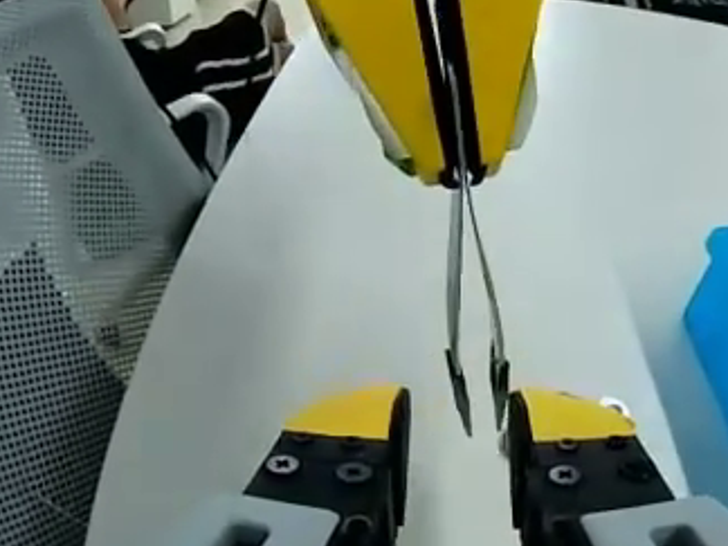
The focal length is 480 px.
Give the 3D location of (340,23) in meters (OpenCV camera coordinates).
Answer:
(-0.005, -0.040, 0.071)

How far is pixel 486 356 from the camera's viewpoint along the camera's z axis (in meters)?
0.198

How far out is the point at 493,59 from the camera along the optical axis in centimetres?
6.8

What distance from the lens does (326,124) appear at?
33.7 centimetres

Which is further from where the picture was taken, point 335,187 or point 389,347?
point 335,187

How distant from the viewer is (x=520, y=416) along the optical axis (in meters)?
0.096

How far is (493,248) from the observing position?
0.243 m

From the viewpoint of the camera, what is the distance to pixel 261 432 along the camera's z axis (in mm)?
179

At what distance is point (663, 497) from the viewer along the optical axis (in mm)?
62

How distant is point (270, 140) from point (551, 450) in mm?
290

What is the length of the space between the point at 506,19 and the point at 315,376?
160 millimetres

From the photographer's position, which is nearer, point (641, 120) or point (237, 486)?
point (237, 486)

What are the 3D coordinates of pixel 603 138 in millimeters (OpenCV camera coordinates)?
(180, -99, 315)

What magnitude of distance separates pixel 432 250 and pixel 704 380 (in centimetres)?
15.0

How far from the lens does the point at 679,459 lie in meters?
0.150

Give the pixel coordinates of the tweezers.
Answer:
(457, 281)

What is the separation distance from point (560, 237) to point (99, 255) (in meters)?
0.253

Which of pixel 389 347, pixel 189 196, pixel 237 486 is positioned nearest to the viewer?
pixel 237 486
